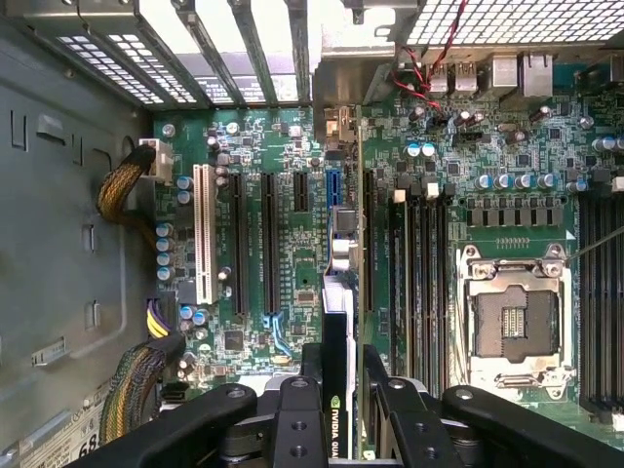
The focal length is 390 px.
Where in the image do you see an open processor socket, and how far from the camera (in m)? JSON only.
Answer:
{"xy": [513, 322], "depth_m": 0.246}

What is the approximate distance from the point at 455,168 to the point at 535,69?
6.8 cm

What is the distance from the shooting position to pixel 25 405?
0.146 m

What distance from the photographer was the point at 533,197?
245mm

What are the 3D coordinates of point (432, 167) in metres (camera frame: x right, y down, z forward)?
(0.076, -0.045, 0.244)

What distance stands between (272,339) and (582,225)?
0.697 ft

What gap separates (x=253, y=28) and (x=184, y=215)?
12.8 centimetres

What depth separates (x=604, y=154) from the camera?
246 mm

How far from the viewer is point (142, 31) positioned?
150 millimetres

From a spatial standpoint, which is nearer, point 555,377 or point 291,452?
point 291,452

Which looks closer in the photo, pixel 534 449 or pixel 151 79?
pixel 534 449

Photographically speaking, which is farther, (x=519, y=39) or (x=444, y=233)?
(x=444, y=233)

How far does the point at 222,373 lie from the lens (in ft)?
0.811

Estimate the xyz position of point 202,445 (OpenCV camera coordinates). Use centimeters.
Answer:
(-2.7, 5.1, 9.4)

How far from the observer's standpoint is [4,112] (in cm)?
13.9

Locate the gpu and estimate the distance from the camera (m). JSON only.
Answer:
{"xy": [338, 292], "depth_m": 0.150}

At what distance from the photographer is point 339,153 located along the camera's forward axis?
0.232 m

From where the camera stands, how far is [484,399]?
0.105 m

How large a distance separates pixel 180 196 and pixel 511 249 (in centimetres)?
21.2
